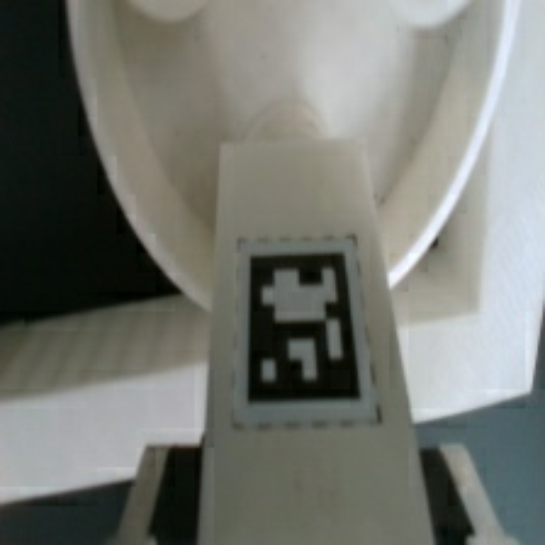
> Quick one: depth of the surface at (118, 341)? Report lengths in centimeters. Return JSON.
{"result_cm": 12.6}
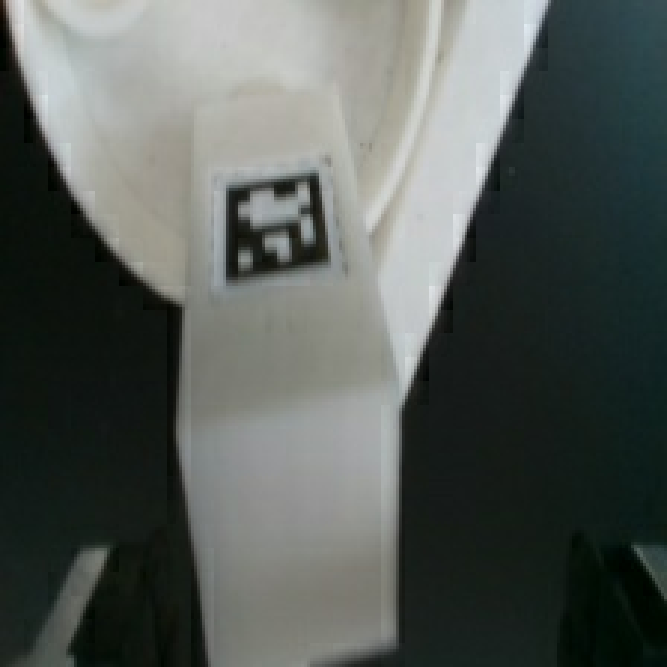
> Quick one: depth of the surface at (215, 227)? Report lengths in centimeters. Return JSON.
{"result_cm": 9.9}
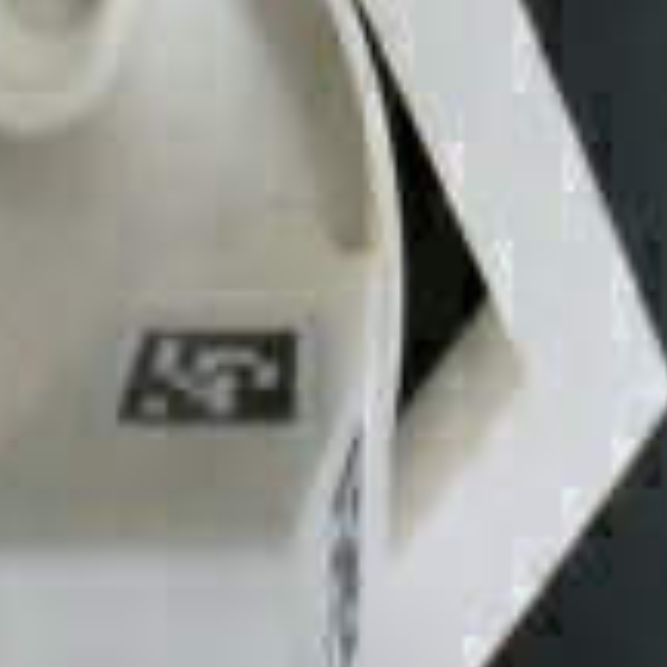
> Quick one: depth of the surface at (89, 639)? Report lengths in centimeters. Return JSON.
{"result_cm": 9.8}
